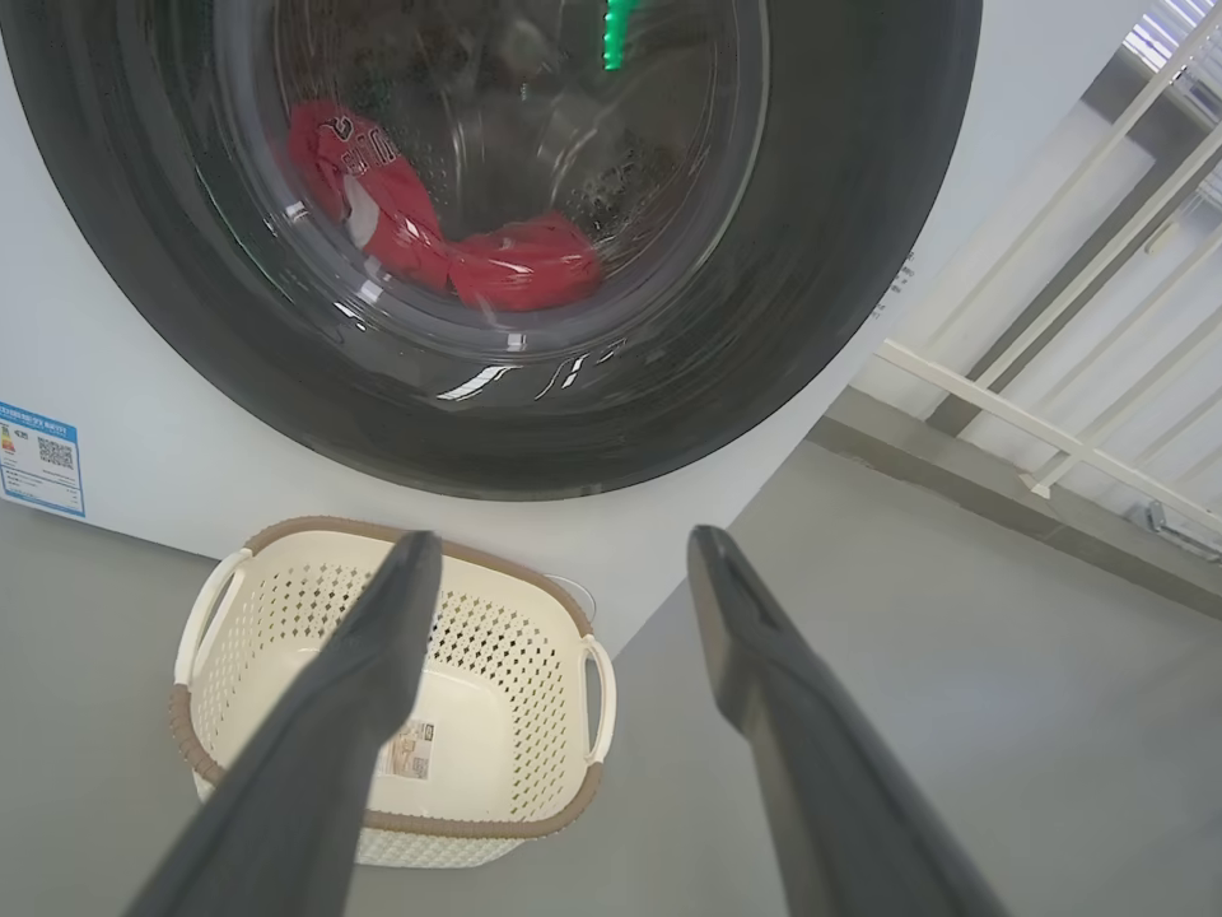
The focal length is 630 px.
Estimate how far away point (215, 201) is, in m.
0.34
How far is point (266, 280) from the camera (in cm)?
36.5
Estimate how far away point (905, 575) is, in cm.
105.8
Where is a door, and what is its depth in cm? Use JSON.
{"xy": [513, 432], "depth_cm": 41.2}
